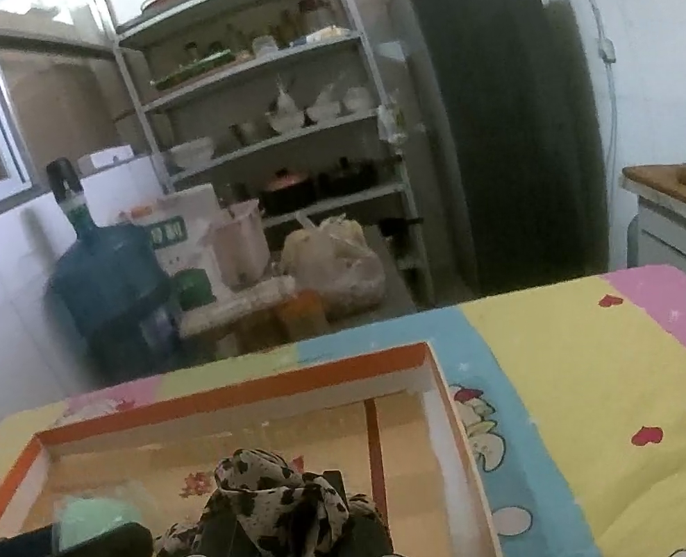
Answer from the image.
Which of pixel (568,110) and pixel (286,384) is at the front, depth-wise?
pixel (286,384)

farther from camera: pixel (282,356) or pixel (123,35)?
pixel (123,35)

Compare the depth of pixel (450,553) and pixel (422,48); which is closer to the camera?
pixel (450,553)

